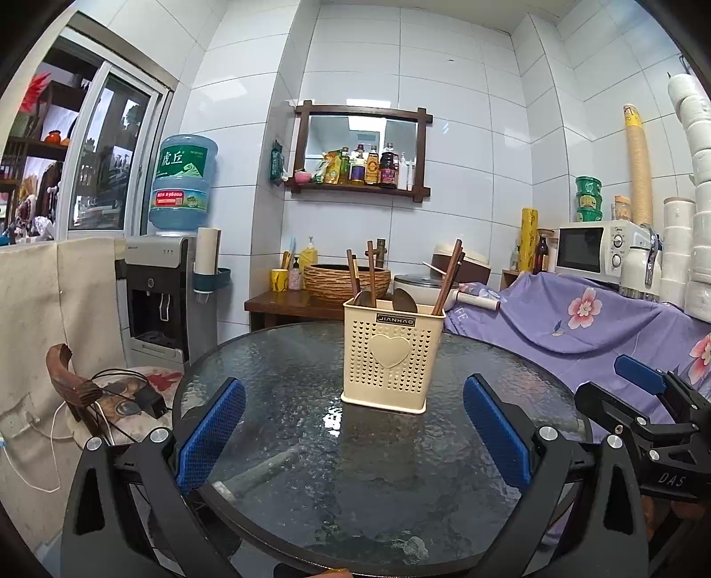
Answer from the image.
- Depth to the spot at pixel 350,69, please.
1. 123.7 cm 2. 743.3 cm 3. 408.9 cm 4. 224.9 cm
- 1.
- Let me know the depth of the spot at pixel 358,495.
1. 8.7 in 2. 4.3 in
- 1.
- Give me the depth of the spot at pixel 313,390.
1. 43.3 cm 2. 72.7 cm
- 1.
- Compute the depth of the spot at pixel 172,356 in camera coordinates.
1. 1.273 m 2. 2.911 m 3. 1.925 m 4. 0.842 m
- 4.
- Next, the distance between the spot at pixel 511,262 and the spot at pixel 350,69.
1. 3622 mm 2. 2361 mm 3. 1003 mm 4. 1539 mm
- 4.
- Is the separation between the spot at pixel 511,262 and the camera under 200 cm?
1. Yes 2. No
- 1.
